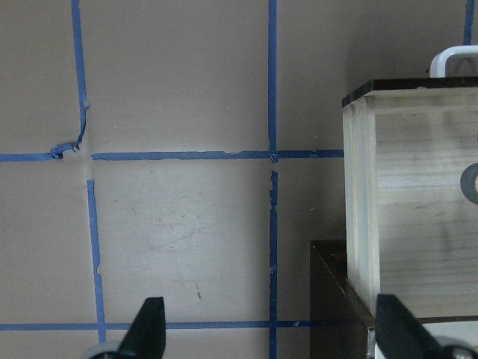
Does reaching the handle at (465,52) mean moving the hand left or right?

Right

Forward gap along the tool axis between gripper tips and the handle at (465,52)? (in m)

0.165 m

